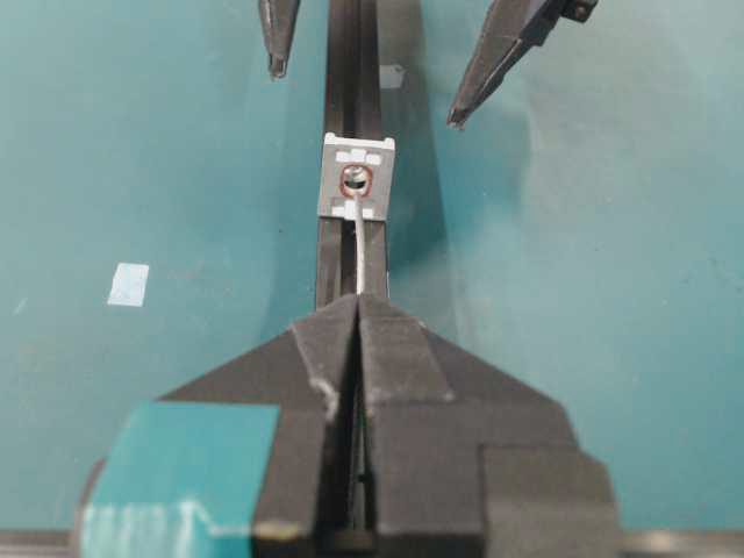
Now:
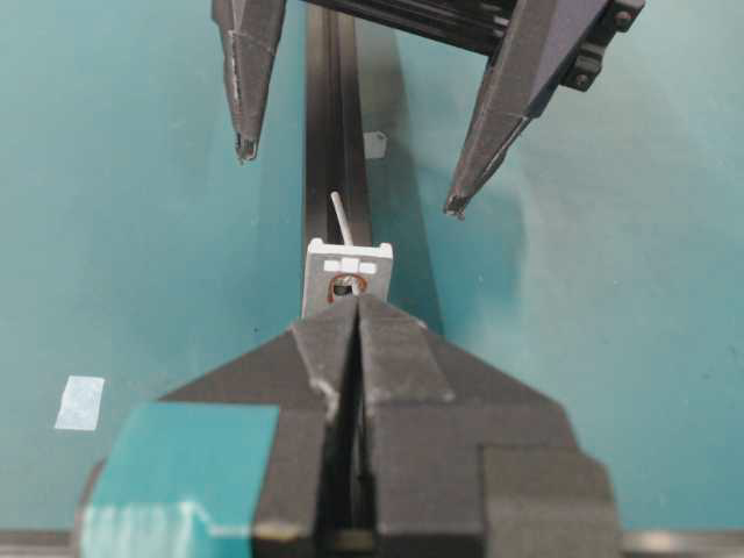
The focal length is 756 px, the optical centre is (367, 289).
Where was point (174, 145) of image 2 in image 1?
[210, 72]
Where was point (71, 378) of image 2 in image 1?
[120, 265]
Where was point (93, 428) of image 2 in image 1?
[140, 304]
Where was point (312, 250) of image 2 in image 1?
[326, 142]
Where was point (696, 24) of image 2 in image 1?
out of view
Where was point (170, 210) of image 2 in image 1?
[205, 128]
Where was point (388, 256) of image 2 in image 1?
[391, 148]
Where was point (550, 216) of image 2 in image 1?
[553, 139]
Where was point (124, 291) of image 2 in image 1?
[166, 195]
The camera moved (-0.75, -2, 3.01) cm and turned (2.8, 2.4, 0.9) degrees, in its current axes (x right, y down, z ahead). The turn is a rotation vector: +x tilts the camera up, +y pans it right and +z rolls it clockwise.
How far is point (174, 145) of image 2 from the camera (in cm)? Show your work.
In image 1: (210, 72)
Lens distortion: small
With the camera's turn undone = (210, 72) rotated by (-2.8, -2.4, -0.9) degrees = (176, 112)
Disparity in y = 112 - 145 = -33 px
Pixels from centre = 112 - 289 = -177 px
Depth = (focal length * move down - pixels from centre * move ahead) / disparity = (756 * (-2) - (-177) * 3.01) / (-33) = (-1512 - (-532.77)) / (-33) = -979.23 / (-33) = 29.7 cm
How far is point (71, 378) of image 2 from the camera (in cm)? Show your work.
In image 1: (120, 265)
Lens distortion: small
With the camera's turn undone = (120, 265) rotated by (-2.8, -2.4, -0.9) degrees = (84, 306)
Disparity in y = 306 - 378 = -72 px
Pixels from centre = 306 - 289 = 17 px
Depth = (focal length * move down - pixels from centre * move ahead) / disparity = (756 * (-2) - 17 * 3.01) / (-72) = (-1512 - 51.17) / (-72) = -1563.17 / (-72) = 21.7 cm
